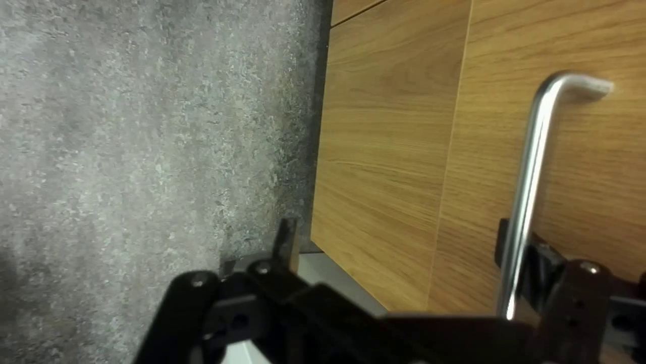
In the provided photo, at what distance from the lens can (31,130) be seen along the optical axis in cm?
71.5

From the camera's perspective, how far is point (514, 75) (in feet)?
1.14

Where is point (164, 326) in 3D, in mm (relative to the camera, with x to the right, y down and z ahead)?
(-39, 35, 90)

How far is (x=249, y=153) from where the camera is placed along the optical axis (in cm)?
87.6

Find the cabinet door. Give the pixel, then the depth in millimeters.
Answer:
(388,152), 548 millimeters

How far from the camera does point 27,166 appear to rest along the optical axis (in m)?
0.72

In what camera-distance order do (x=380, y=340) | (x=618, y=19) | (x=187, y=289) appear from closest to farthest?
1. (x=380, y=340)
2. (x=187, y=289)
3. (x=618, y=19)

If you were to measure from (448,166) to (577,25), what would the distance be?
0.18m

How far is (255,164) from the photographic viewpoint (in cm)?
88.6

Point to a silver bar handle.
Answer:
(527, 192)

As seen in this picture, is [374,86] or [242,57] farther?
[242,57]

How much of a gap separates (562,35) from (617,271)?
18.7cm

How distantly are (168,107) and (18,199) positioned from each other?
33.7 cm

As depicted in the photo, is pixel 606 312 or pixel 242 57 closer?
pixel 606 312

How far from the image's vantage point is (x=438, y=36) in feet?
1.48

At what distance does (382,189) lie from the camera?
56.1cm

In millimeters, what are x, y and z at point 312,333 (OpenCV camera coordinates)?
(-3, 36, 88)

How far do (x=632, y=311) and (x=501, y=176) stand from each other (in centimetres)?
26.5

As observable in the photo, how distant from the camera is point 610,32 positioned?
25.9cm
